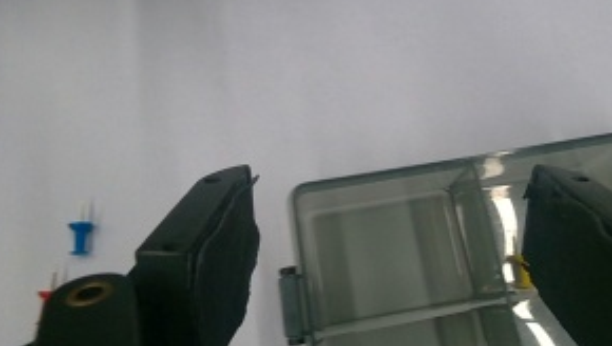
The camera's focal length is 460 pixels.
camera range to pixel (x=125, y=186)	21 centimeters
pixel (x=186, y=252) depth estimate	7 centimeters
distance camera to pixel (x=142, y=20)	23 centimeters
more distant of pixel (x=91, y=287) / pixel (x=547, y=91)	pixel (x=547, y=91)
